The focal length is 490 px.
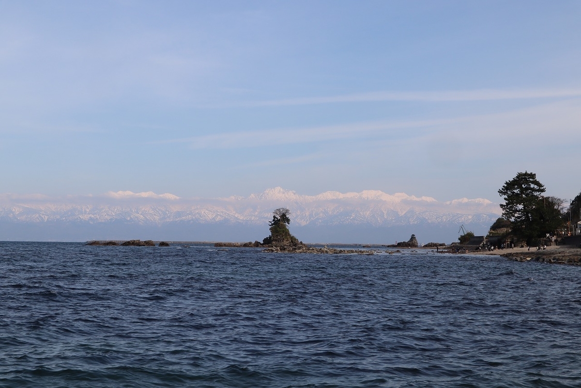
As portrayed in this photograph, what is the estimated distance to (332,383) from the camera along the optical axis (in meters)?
14.2

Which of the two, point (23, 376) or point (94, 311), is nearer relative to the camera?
point (23, 376)

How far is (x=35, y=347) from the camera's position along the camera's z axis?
18000 mm

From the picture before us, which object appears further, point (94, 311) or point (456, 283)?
point (456, 283)

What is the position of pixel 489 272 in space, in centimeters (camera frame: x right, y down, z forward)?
(2435, 956, 6028)

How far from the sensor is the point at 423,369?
15852mm

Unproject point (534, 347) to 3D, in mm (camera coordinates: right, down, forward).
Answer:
(9368, 5907, 18953)

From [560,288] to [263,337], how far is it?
3052cm

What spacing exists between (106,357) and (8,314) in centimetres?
1108

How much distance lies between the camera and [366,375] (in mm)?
15195

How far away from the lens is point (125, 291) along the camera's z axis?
1401 inches

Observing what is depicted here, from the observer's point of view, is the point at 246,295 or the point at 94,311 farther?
the point at 246,295

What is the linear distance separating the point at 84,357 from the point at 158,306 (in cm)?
1208

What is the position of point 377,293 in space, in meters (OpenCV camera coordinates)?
(6.64, 7.57, 37.69)

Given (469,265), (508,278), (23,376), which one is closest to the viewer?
(23,376)

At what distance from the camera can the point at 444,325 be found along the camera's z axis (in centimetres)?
2378

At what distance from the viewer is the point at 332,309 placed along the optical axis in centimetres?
2888

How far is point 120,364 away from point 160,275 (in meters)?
37.0

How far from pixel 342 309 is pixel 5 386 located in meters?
18.8

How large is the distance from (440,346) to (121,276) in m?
36.4

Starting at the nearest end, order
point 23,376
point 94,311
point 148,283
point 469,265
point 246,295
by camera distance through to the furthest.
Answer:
point 23,376 < point 94,311 < point 246,295 < point 148,283 < point 469,265

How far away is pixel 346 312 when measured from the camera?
2788 cm

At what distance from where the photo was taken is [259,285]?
138 ft
